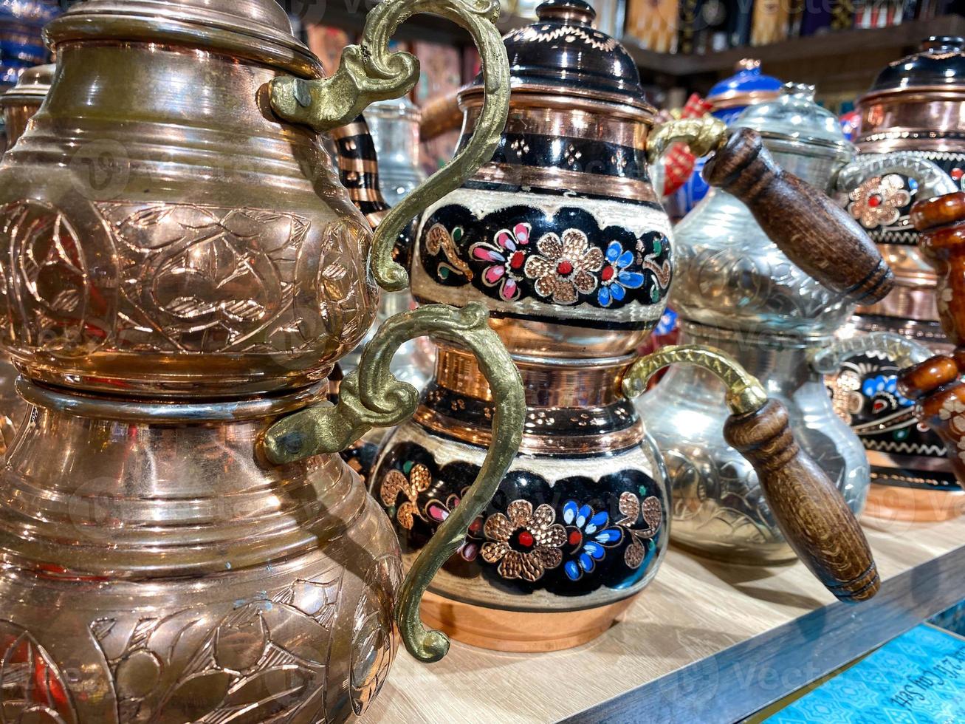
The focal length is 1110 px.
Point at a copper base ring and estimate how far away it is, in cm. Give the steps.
Location: (519, 625)
Edges: (423, 620), (618, 620)
Span in pixels = 618 − 423 = 195 px
Physical span ≈ 10.4 cm
Depth = focal length × physical span ÷ span in pixels = 1110 × 10.4 ÷ 195 = 59.2 cm
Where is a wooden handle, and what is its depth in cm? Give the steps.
Location: (805, 504)
Edges: (747, 413), (867, 597)
Span in pixels = √((867 − 747)² + (597 − 413)²) = 220 px
Physical span ≈ 11.6 cm
Depth = focal length × physical span ÷ span in pixels = 1110 × 11.6 ÷ 220 = 58.5 cm
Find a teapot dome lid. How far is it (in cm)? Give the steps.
Location: (795, 123)
Edges: (744, 109), (850, 143)
Span in pixels = √((850 − 744)² + (143 − 109)²) = 111 px
Physical span ≈ 7.1 cm
Depth = focal length × physical span ÷ span in pixels = 1110 × 7.1 ÷ 111 = 71.0 cm
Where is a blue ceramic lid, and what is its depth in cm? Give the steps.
Location: (744, 87)
Edges: (707, 97), (776, 78)
Span in pixels = √((776 − 707)² + (97 − 78)²) = 72 px
Physical span ≈ 6.4 cm
Depth = focal length × physical span ÷ span in pixels = 1110 × 6.4 ÷ 72 = 98.7 cm
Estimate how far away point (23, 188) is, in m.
0.428
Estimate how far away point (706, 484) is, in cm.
70.1
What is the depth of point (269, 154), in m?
0.448
